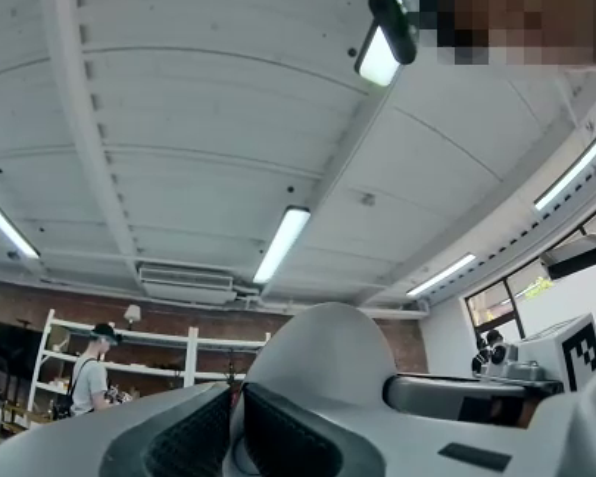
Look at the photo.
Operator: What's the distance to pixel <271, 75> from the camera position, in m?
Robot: approx. 1.263 meters
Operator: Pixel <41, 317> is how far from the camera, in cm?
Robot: approx. 175.4 centimeters
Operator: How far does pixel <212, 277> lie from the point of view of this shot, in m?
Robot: approx. 2.707 meters
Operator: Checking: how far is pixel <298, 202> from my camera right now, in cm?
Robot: approx. 214.6 centimeters
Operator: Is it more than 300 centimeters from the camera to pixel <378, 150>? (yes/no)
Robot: no
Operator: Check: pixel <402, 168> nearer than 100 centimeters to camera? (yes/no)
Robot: no
